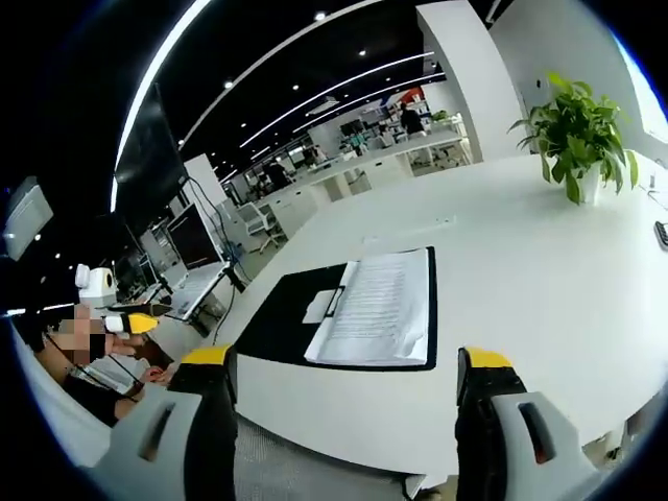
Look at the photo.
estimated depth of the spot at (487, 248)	40.8cm
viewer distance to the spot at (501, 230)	43.6cm
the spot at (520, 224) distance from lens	41.2cm
